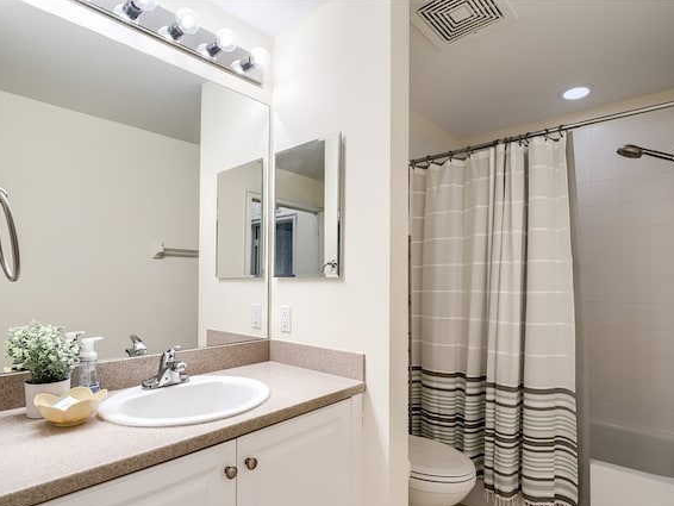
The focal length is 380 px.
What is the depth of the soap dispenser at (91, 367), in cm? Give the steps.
Opposite edges: (94, 336), (92, 391)
Real size ≈ 17.3 cm
Size in the image = √((94 − 92)² + (391 − 336)²) = 55 px
Distance from the camera = focal length × real size ÷ size in the image = 380 × 17.3 ÷ 55 = 119.5 cm
